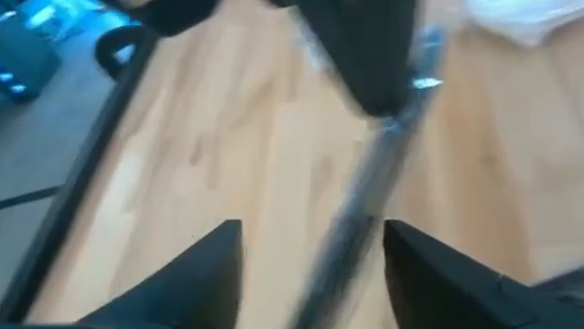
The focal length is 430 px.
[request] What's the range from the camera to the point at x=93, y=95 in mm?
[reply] 2878
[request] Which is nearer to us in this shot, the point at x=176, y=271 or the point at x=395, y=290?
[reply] point at x=176, y=271
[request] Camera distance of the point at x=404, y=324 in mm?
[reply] 93
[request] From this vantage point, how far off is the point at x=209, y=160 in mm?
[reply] 398
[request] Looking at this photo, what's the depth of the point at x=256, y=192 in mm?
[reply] 345
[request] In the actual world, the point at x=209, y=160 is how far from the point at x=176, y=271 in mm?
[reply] 330
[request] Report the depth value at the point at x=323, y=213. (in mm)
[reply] 303
